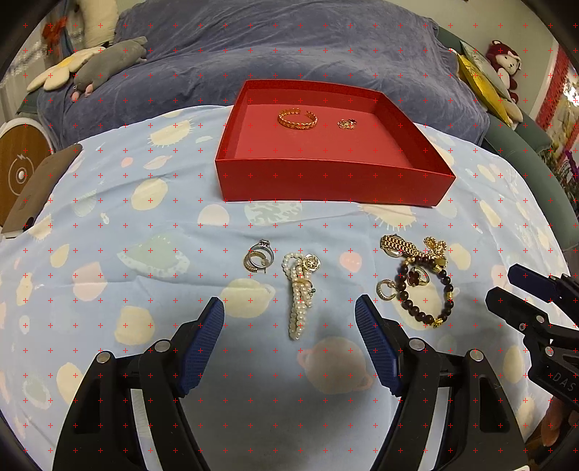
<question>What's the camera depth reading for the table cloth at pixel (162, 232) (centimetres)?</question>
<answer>17.4 cm</answer>
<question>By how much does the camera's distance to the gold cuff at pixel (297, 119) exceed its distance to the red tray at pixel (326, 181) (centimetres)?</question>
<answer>11.3 cm</answer>
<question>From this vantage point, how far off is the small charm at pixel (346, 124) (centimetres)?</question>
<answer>30.7 cm</answer>
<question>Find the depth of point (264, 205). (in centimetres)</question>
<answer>20.2 cm</answer>
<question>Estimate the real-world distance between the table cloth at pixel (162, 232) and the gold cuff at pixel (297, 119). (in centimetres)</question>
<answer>25.2 cm</answer>
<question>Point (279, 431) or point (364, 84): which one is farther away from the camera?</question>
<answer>point (364, 84)</answer>
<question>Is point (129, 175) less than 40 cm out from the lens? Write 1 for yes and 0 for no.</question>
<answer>1</answer>
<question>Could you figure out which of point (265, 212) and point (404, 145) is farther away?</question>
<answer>point (404, 145)</answer>
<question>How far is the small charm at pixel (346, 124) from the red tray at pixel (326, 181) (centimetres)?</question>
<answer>18.3 cm</answer>
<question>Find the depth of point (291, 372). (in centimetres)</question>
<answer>12.8 cm</answer>
